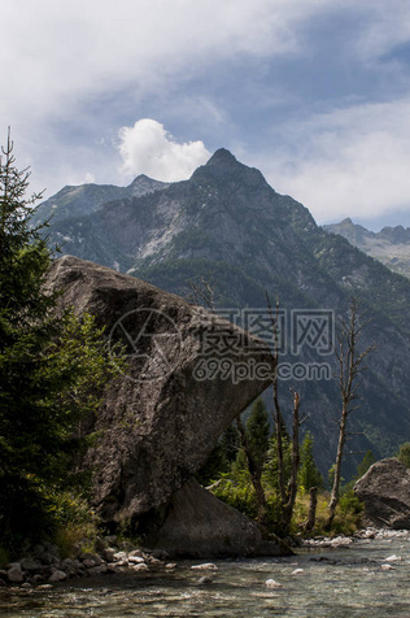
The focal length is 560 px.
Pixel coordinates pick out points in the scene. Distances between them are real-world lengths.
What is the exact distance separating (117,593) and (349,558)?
983 cm

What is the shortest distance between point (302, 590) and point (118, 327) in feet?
32.3

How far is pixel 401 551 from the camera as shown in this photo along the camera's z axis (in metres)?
19.8

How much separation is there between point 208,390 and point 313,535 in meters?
12.7

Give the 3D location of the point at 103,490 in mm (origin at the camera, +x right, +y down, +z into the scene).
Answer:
(-2861, 5088, 15496)

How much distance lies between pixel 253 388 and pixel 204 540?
4.93m

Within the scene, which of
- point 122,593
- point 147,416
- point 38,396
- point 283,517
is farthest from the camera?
point 283,517

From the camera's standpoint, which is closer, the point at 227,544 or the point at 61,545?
the point at 61,545

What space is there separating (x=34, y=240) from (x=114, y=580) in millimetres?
7901

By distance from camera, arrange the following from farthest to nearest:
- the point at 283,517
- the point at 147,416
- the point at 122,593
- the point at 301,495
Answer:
the point at 301,495 > the point at 283,517 > the point at 147,416 > the point at 122,593

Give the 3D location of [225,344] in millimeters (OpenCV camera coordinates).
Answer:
(610, 1092, 16892)

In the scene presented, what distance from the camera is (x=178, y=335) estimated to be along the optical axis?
55.4 feet

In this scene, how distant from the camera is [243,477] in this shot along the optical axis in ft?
75.4

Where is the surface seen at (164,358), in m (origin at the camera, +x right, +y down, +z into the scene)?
(-1.22, 1.51, 16.73)

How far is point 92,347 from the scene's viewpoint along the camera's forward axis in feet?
55.2

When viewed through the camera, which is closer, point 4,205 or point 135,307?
point 4,205

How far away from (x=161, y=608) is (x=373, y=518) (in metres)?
30.3

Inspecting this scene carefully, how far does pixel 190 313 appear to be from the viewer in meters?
17.3

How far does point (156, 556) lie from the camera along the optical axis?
15.0 metres

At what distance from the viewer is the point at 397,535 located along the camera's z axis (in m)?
29.4

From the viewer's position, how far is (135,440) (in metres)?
15.7

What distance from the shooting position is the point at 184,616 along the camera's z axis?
329 inches

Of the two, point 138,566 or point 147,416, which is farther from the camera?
point 147,416
